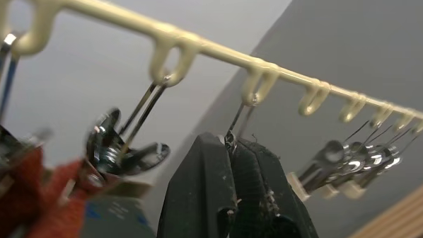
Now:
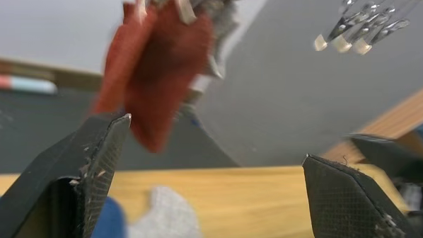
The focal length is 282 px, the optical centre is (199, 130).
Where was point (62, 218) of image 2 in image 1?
on the gripper
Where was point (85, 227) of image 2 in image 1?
on the gripper
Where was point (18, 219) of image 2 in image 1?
on the gripper
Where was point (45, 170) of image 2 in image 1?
on the gripper
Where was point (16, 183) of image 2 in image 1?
on the gripper
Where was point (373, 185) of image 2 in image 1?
on the gripper
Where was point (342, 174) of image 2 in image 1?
on the gripper
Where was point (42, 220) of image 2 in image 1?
on the gripper
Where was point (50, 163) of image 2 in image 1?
on the gripper
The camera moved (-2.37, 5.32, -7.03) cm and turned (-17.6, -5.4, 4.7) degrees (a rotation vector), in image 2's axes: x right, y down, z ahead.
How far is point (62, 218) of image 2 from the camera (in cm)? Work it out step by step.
In image 1: it moves with the camera, so can't triangulate
Estimated depth ≈ 6.5 cm
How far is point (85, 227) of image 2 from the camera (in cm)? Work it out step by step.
In image 1: it moves with the camera, so can't triangulate
Estimated depth ≈ 6.8 cm
